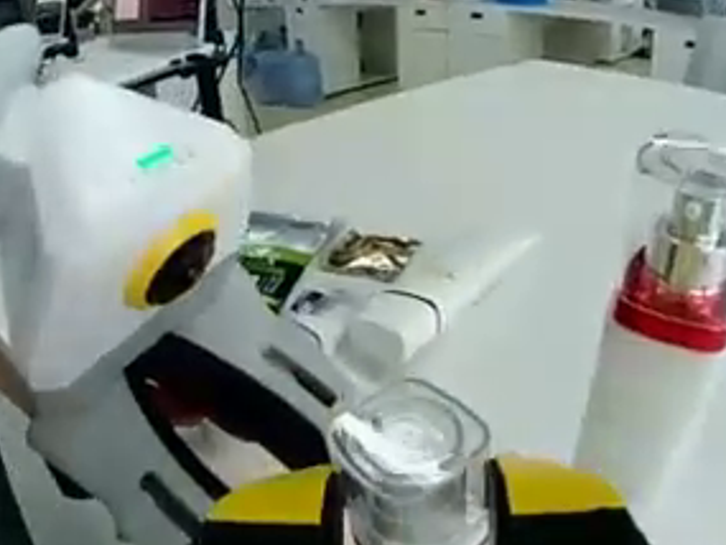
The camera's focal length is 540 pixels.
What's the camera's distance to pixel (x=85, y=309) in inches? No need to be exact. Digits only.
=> 4
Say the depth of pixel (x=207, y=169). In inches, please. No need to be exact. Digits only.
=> 4
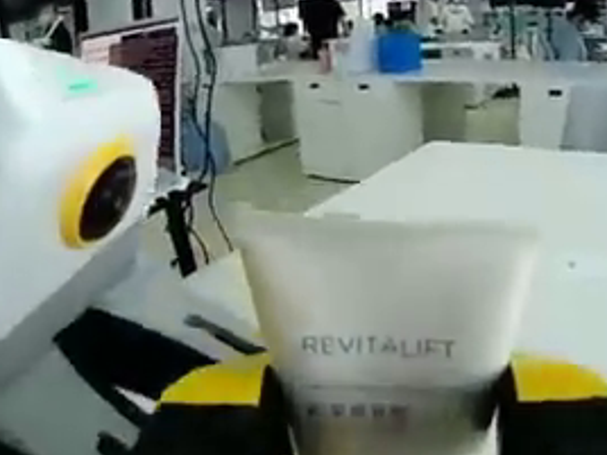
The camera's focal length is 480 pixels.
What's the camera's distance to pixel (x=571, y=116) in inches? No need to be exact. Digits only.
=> 45
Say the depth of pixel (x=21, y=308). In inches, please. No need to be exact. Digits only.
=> 3
